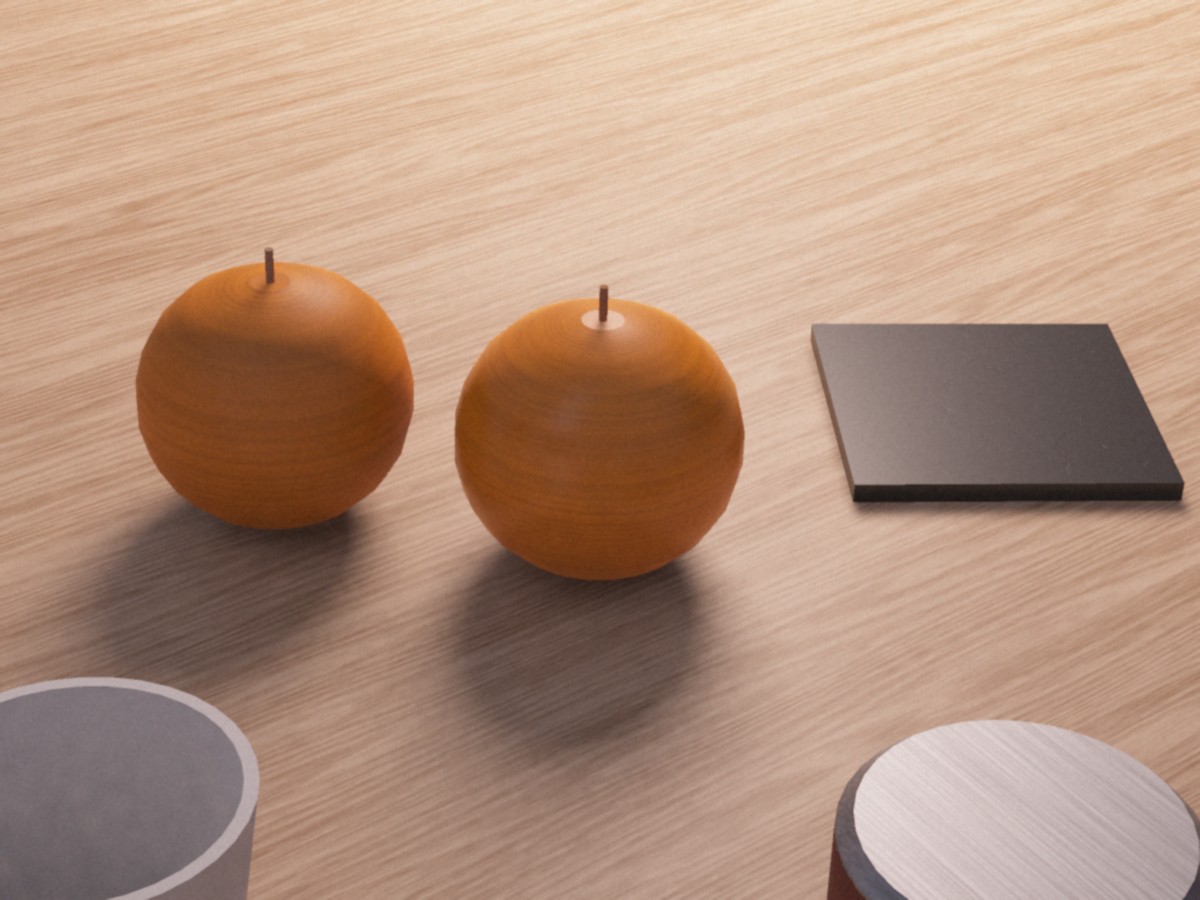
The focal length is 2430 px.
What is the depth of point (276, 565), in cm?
68.7
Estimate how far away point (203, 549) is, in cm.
69.3
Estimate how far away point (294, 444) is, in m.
0.661
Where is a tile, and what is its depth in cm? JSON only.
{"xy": [990, 414], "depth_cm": 75.8}
